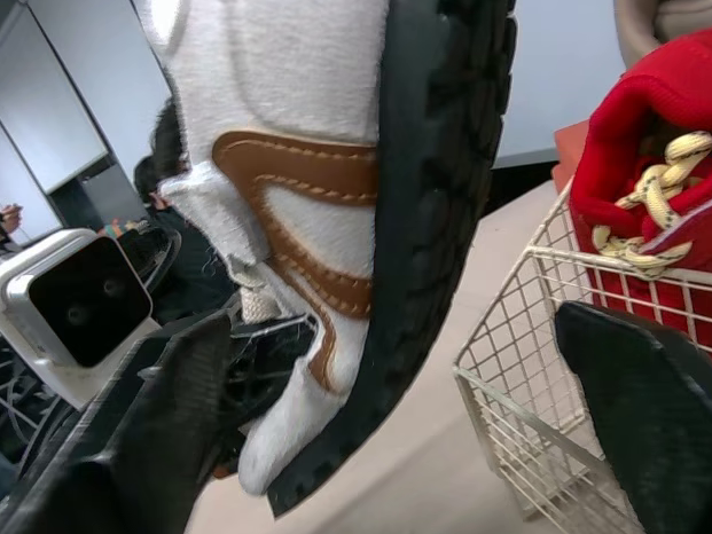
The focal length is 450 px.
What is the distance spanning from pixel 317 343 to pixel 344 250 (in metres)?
0.030

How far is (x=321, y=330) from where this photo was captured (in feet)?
0.342

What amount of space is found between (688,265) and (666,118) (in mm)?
49

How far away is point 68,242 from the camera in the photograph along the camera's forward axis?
7.07 inches

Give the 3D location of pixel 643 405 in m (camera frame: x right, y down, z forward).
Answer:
(0.047, 0.023, 0.072)

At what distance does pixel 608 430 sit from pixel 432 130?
0.208 feet

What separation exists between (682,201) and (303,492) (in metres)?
0.143

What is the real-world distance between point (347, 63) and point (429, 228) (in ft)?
0.101

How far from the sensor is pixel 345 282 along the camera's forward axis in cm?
9.2

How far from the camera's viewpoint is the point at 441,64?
2.77 inches

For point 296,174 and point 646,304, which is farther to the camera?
point 646,304

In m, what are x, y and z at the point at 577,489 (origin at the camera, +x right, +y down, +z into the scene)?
(0.116, 0.117, 0.231)

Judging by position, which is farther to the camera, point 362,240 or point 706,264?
point 706,264

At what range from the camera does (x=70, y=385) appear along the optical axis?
0.554ft

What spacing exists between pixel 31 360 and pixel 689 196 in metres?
0.233

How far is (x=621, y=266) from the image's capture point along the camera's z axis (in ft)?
0.562

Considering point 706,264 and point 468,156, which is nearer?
point 468,156

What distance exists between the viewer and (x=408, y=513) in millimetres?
271

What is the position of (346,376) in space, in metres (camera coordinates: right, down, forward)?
(-0.002, 0.025, 0.103)

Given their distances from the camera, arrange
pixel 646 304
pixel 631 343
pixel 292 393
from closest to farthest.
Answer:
pixel 631 343 → pixel 292 393 → pixel 646 304

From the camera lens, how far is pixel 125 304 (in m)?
0.188

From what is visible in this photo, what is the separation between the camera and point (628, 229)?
0.542 ft

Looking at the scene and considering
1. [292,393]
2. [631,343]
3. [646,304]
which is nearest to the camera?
[631,343]
